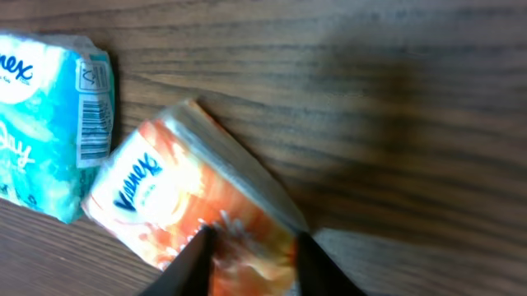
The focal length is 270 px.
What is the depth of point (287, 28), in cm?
9.0
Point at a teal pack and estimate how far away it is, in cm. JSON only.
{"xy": [58, 91], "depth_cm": 9.7}
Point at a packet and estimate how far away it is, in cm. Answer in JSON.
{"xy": [182, 181], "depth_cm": 9.6}
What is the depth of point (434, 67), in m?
0.08
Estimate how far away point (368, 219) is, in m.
0.10
